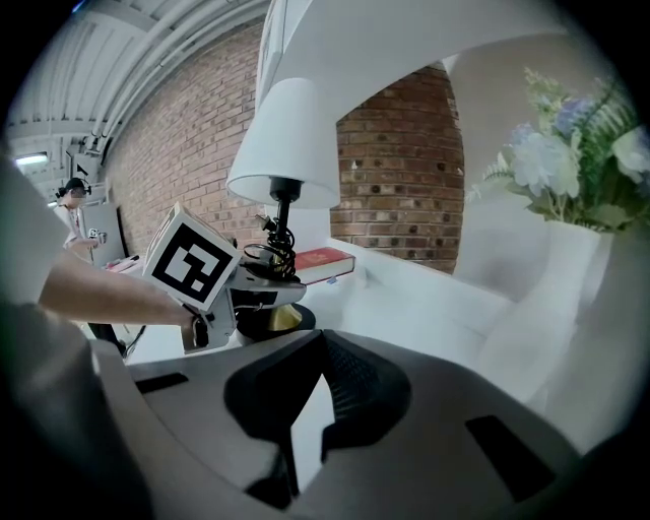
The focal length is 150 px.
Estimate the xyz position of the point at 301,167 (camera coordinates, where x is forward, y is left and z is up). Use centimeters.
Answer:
(14.3, 2.5, 9.3)

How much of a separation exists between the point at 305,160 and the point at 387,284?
0.329m

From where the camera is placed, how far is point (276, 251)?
0.696ft

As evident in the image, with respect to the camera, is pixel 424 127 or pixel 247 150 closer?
pixel 247 150

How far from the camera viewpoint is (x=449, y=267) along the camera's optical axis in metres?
0.661

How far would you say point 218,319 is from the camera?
0.455 feet

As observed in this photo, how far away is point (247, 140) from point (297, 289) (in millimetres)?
199

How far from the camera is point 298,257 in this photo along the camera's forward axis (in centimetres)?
49.3

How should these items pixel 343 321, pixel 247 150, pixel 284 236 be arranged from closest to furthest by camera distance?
pixel 247 150 < pixel 284 236 < pixel 343 321

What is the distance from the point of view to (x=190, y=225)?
0.097 metres

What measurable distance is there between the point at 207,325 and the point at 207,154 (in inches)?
40.88

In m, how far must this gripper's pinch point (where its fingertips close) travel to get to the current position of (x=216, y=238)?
0.109

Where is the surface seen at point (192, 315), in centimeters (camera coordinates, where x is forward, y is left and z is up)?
(13.1, 14.6, -6.3)

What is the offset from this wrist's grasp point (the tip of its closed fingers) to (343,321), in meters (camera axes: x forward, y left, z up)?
(0.159, -0.040, -0.063)

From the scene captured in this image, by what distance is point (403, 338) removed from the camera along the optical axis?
210 millimetres

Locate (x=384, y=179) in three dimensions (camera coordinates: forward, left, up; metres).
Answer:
(0.594, -0.253, 0.337)

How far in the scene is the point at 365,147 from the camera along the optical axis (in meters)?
0.563

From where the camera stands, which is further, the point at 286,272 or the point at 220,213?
the point at 220,213

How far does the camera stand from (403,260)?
327mm

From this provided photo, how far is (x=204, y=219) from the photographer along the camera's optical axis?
2.654ft

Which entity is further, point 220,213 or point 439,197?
point 220,213

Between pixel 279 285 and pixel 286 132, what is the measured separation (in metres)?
0.179

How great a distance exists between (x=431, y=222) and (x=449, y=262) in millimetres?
236

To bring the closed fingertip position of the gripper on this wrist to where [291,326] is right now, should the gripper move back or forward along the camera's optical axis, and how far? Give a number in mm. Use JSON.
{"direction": "forward", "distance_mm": 116}

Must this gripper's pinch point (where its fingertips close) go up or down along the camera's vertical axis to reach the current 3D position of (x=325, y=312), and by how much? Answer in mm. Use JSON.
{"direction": "down", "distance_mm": 56}

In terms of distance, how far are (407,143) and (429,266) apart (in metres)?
0.581

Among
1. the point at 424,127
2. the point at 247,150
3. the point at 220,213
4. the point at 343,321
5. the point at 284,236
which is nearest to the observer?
the point at 247,150
